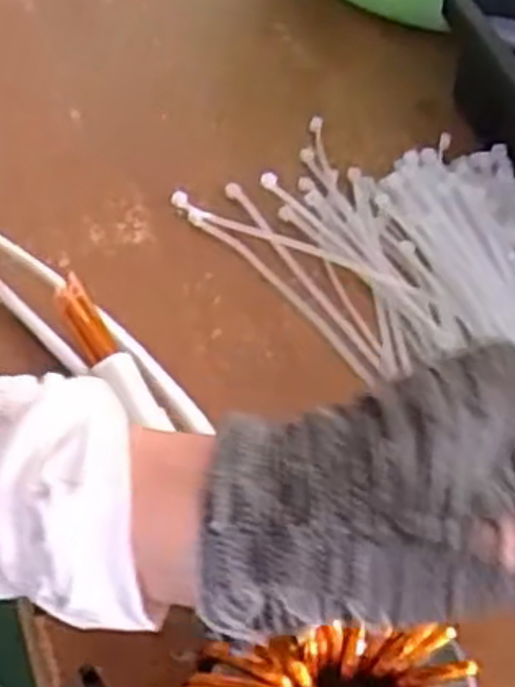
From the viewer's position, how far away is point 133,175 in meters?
0.484

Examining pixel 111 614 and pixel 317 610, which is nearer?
pixel 317 610

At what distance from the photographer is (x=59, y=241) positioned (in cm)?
45.0

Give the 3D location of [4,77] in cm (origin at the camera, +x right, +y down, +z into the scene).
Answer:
(-13.6, -14.2, 52.5)

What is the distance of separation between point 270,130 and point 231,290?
117 millimetres

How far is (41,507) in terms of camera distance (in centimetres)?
23.5

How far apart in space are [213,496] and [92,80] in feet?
1.247

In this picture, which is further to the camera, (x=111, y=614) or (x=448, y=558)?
(x=111, y=614)

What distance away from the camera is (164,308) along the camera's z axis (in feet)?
1.432

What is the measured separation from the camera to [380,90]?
1.749 ft

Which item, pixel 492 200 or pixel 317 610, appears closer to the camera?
pixel 317 610

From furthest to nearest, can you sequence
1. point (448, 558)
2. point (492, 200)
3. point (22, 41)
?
point (22, 41), point (492, 200), point (448, 558)

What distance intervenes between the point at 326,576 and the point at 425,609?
2.3cm

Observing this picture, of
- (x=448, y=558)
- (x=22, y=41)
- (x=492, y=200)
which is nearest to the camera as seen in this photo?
(x=448, y=558)

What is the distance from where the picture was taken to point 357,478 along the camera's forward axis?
0.221 metres

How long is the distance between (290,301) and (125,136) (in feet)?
0.458

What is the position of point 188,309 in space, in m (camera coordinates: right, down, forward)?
(-0.030, -0.015, 0.435)

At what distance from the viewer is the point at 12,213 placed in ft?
1.508

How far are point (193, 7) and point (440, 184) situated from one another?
0.225 meters

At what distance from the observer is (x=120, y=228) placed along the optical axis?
0.458 meters

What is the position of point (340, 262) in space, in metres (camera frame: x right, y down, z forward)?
(0.038, -0.037, 0.445)

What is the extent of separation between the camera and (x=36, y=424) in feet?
0.800

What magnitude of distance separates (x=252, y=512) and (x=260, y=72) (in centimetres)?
38.9
